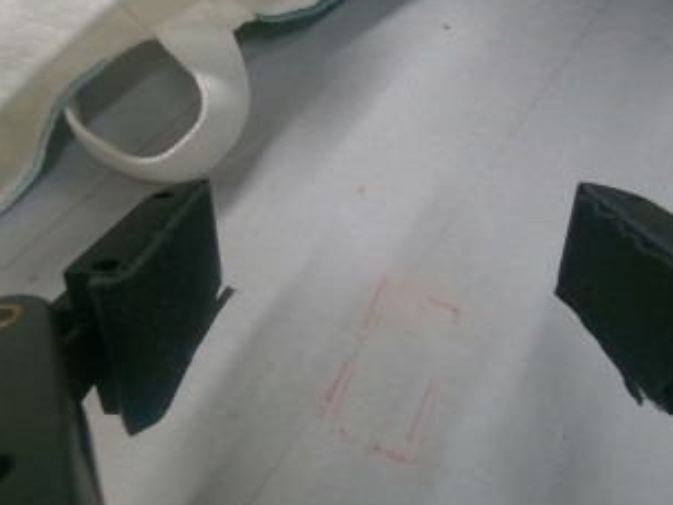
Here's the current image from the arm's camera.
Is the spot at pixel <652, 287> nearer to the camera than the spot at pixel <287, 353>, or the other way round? spot at pixel <652, 287>
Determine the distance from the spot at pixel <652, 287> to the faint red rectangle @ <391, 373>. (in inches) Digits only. 2.7
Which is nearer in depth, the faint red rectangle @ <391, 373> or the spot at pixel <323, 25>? faint red rectangle @ <391, 373>
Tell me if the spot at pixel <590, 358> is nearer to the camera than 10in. Yes
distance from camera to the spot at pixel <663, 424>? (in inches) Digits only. 4.9
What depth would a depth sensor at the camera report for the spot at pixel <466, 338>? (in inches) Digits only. 5.3
